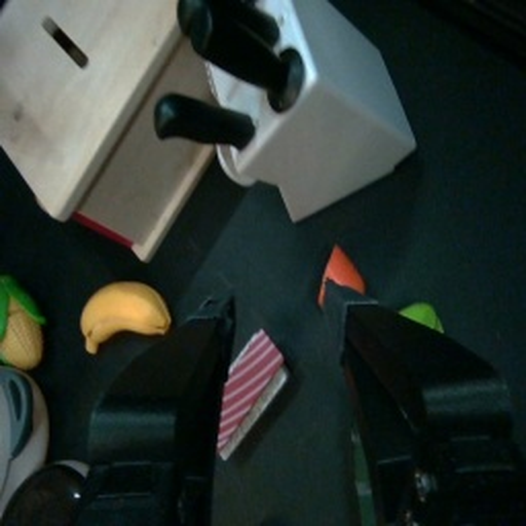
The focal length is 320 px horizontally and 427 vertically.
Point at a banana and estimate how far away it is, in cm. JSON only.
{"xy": [116, 307], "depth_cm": 28.4}
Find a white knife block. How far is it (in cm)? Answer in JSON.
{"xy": [348, 126], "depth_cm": 19.1}
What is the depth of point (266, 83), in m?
0.150
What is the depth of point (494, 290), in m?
0.231
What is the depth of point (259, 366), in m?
0.240
